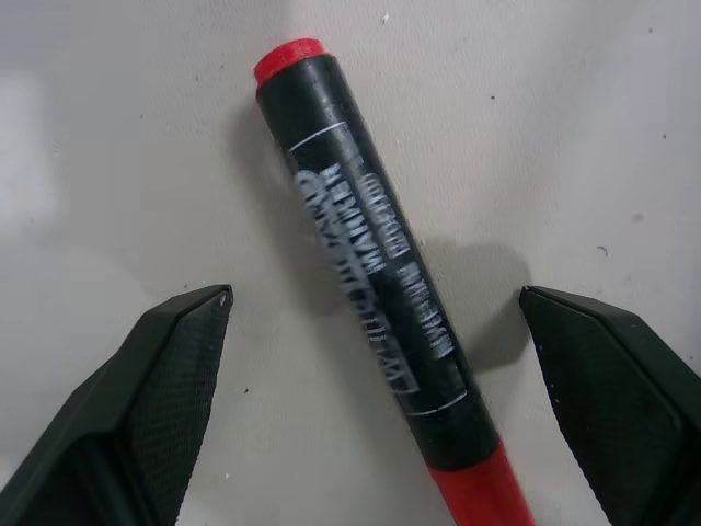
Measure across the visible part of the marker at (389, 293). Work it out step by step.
True size ≈ 1.7 cm
Endpoints: (353, 309), (428, 276)
Apparent size = √((428 − 353)² + (309 − 276)²) = 82 px
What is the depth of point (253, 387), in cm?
10.5
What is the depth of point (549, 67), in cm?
9.5
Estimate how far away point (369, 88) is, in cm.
9.6
